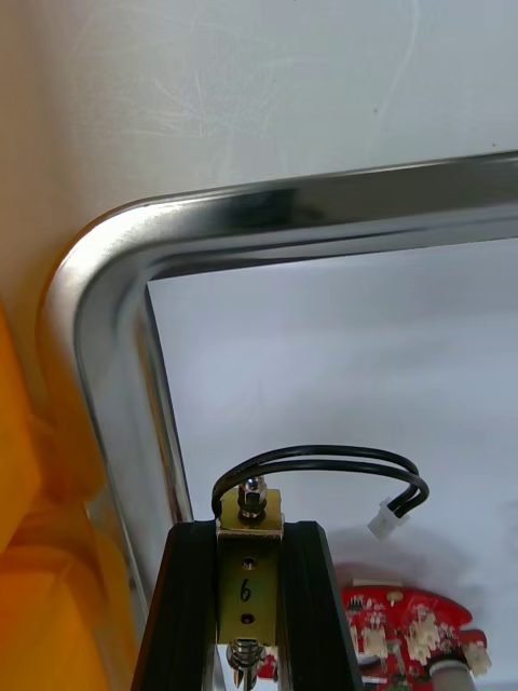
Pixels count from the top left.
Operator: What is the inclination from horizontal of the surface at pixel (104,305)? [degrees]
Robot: 74
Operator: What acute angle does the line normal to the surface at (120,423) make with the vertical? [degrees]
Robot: 68
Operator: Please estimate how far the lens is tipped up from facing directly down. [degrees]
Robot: 17
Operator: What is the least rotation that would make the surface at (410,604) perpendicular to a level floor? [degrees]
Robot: 86
